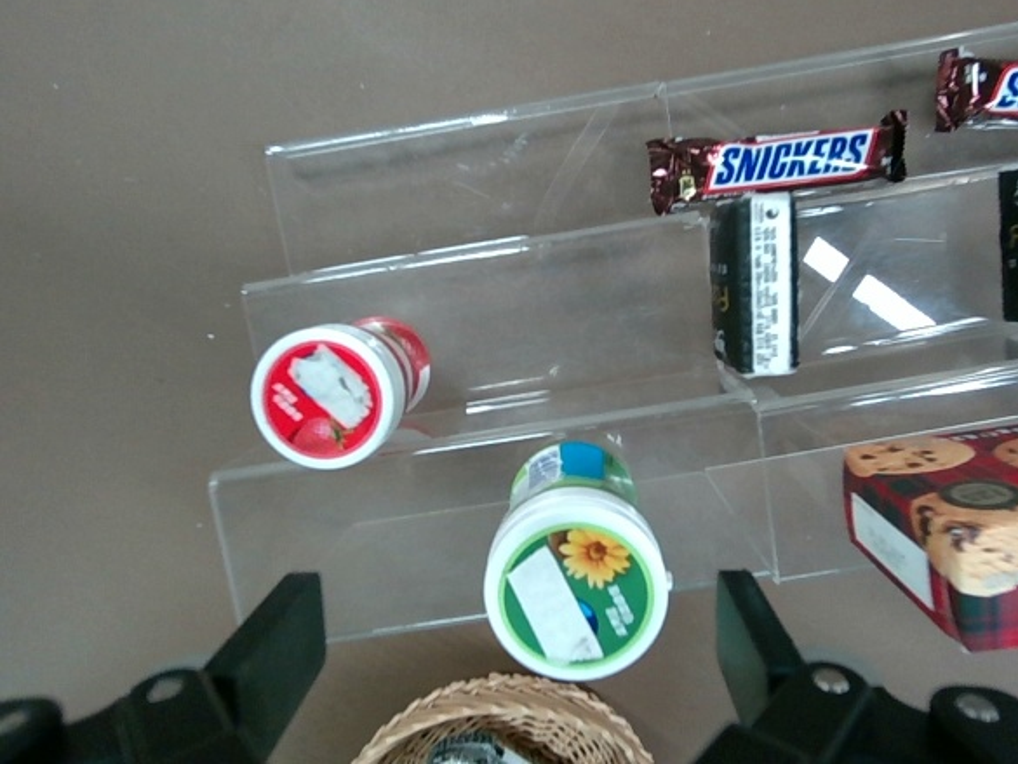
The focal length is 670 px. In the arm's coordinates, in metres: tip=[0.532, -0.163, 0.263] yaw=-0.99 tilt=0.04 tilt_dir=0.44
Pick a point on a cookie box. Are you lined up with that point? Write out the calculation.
Cookie box: pixel (977, 519)
Going straight down, the gripper lands at: (531, 517)
Error right in the image ≈ 0.132 m
Error up in the image ≈ -0.004 m
Image right, in the arm's axes = (cos(yaw), sin(yaw)) = (cos(-0.99), sin(-0.99)) = (0.549, -0.836)
Image up, in the arm's axes = (-sin(yaw), cos(yaw)) = (0.836, 0.549)
Move = error right × image right + error up × image up = 0.132 × (0.549, -0.836) + (-0.004) × (0.836, 0.549) = (0.069, -0.113) m
Goal = tip + move = (0.532, -0.163) + (0.069, -0.113) = (0.601, -0.276) m
Length of the move = √(0.069² + (-0.113)²) = 0.132 m
Lined up (within 0.02 m)? 0.132 ≥ 0.02, so no
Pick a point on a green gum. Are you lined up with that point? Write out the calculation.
Green gum: pixel (575, 564)
Going straight down, the gripper lands at: (531, 517)
Error right in the image ≈ 0.012 m
Error up in the image ≈ -0.013 m
Image right, in the arm's axes = (cos(yaw), sin(yaw)) = (cos(-0.99), sin(-0.99)) = (0.549, -0.836)
Image up, in the arm's axes = (-sin(yaw), cos(yaw)) = (0.836, 0.549)
Move = error right × image right + error up × image up = 0.012 × (0.549, -0.836) + (-0.013) × (0.836, 0.549) = (-0.004, -0.017) m
Goal = tip + move = (0.532, -0.163) + (-0.004, -0.017) = (0.528, -0.180) m
Length of the move = √((-0.004)² + (-0.017)²) = 0.017 m
Lined up (within 0.02 m)? 0.017 < 0.02, so yes
